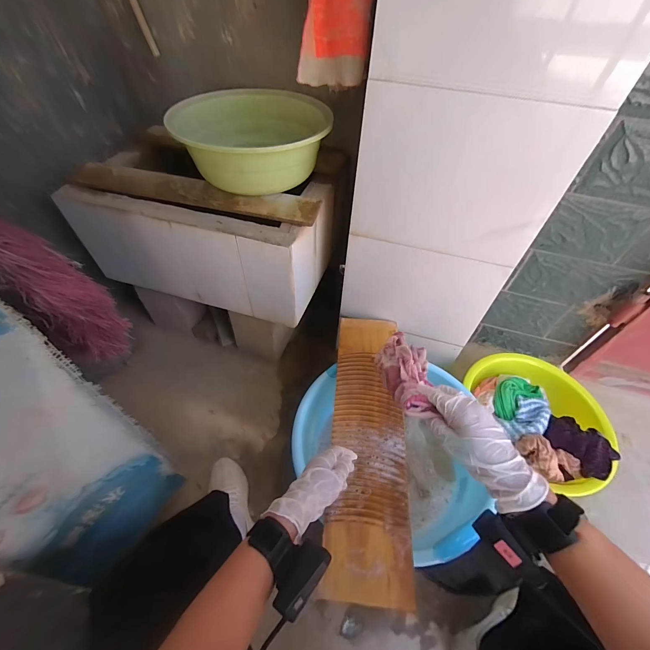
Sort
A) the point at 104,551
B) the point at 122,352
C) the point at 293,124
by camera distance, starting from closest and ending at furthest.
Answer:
the point at 104,551, the point at 122,352, the point at 293,124

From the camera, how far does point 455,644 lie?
0.597m

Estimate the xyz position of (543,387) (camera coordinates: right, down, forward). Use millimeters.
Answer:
(608, 176, 861)

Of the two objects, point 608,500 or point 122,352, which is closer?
point 122,352

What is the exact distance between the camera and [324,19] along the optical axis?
20.67 inches

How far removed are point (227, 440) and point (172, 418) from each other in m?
0.163

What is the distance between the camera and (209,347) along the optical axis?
101.2 cm

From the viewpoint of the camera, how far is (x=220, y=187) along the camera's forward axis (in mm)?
663

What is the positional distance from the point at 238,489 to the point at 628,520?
941 mm

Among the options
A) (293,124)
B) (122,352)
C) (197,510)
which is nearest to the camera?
(197,510)

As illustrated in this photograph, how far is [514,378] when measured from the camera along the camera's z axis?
867 mm

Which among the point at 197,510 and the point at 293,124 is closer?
the point at 197,510

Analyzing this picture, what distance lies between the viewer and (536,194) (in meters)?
0.547

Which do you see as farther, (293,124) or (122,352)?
(293,124)

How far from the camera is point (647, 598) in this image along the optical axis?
25.1 centimetres

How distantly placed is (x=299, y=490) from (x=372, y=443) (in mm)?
281

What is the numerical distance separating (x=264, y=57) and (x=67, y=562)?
41.36 inches

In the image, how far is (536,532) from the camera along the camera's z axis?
308 mm

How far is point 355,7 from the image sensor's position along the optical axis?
1.578 feet

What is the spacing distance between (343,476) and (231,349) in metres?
0.672

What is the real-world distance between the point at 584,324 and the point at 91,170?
133.3 centimetres

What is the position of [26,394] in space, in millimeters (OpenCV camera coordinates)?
(-335, 78, 345)

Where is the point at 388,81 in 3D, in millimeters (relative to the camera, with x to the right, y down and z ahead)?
(101, -387, 493)
